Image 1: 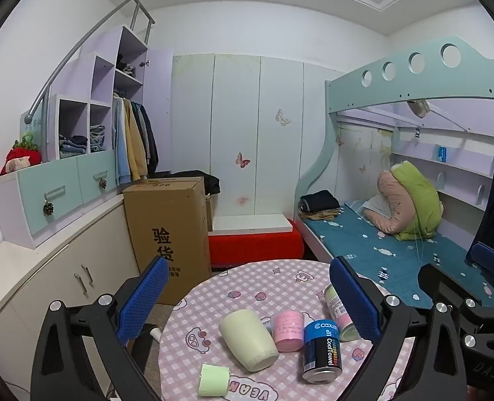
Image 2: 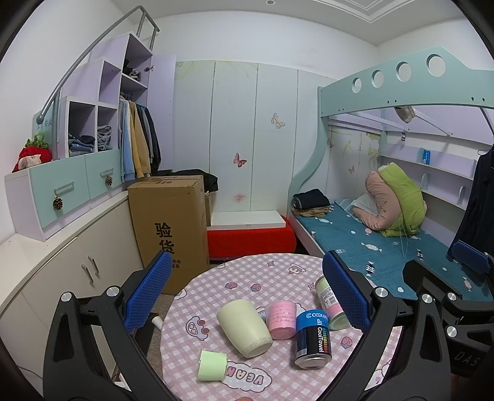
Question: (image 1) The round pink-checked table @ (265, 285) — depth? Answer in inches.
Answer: 19.8

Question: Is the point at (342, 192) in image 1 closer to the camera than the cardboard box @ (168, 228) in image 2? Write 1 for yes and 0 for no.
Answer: 0

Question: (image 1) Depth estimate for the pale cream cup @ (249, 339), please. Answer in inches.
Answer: 10.7

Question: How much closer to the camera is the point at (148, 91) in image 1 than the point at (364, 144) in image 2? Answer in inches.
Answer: 16.1

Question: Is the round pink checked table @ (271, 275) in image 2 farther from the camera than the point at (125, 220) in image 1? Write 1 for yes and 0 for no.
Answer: 0

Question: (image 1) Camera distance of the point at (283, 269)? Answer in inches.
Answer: 22.4

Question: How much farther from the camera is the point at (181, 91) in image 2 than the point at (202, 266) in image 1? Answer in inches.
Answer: 11.4

